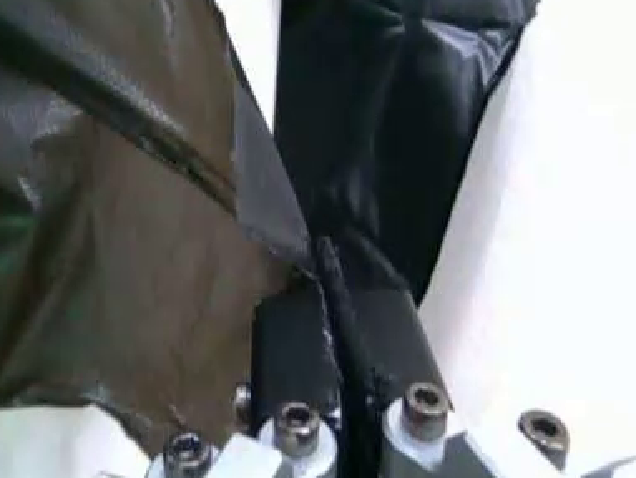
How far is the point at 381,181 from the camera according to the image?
0.373 m

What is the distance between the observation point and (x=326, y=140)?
0.409 meters

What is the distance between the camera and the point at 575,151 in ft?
1.236

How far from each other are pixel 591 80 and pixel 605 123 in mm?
23

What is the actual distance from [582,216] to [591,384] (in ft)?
0.269

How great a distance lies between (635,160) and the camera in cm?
36.2

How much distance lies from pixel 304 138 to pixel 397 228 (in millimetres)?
101

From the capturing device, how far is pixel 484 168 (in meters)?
0.403

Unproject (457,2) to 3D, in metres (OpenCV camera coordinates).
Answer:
(0.087, -0.112, 0.357)

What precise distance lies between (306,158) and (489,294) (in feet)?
0.499

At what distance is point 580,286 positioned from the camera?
370 mm

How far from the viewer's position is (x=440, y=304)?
0.411m

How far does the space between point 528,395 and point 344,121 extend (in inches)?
7.54

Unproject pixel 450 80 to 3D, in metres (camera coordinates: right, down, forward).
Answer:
(0.080, -0.072, 0.342)

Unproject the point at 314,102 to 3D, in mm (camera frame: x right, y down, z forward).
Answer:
(-4, -78, 417)

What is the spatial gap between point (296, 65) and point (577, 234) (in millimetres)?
218

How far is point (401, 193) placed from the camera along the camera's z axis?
360 millimetres

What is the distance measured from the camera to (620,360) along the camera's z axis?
0.358 meters
